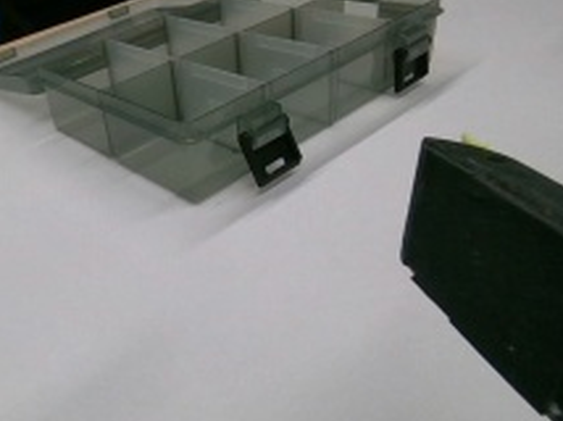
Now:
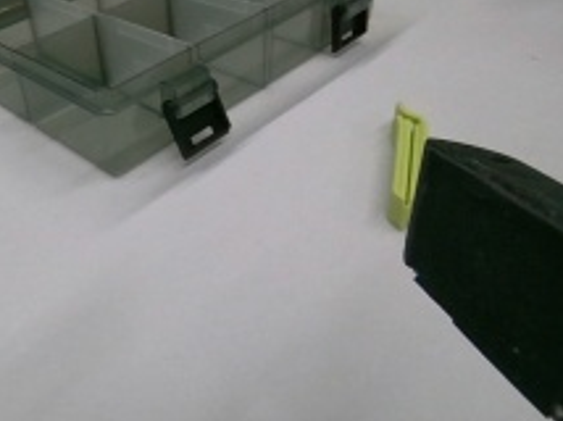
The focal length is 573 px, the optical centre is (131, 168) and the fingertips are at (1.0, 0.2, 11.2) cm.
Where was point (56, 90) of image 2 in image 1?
[141, 124]
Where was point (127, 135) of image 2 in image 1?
[205, 167]
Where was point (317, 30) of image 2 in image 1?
[379, 73]
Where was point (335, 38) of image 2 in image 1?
[397, 79]
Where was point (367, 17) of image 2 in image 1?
[428, 59]
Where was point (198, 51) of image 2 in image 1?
[271, 88]
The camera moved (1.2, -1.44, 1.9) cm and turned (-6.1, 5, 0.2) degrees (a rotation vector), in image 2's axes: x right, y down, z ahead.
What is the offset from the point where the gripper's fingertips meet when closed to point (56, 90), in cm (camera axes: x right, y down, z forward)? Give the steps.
In image 1: (141, 124)
Lens distortion: small
Without the rotation = (141, 124) rotated by (6.1, -5, -0.2) degrees = (90, 62)
Disparity in x = 90 - 56 = 34 px
Pixels from centre = 90 - 131 = -41 px
Depth = (focal length * move right - pixels from centre * move ahead) / disparity = (573 * 1.2 - (-41) * 1.9) / 34 = (687.6 - (-77.9)) / 34 = 765.5 / 34 = 22.5 cm
Right of the camera = (x - centre x) * depth / focal length = (56 - 131) * 22.5 / 573 = -2.9 cm
Down from the camera = (y - centre y) * depth / focal length = (90 - 168) * 22.5 / 573 = -3.1 cm
From the fingertips = (right, down, depth) - fingertips = (-2.9, -3.1, 22.5) - (1.0, 0.2, 11.2) = (-3.9, -3.3, 11.3) cm
Between the fingers? no
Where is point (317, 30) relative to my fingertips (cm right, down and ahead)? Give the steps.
In image 1: (379, 73)
Lens distortion: small
Without the rotation = (379, 73) rotated by (6.1, -5, -0.2) degrees = (326, 12)
Disparity in y = 12 - 30 = -18 px
Pixels from centre = 12 - 168 = -156 px
Depth = (focal length * move down - pixels from centre * move ahead) / disparity = (573 * (-1.44) - (-156) * 1.9) / (-18) = (-825.12 - (-296.4)) / (-18) = -528.72 / (-18) = 29.4 cm
Right of the camera = (x - centre x) * depth / focal length = (317 - 131) * 29.4 / 573 = 9.5 cm
Down from the camera = (y - centre y) * depth / focal length = (30 - 168) * 29.4 / 573 = -7.1 cm
From the fingertips = (right, down, depth) - fingertips = (9.5, -7.1, 29.4) - (1.0, 0.2, 11.2) = (8.5, -7.3, 18.2) cm
Between the fingers? no
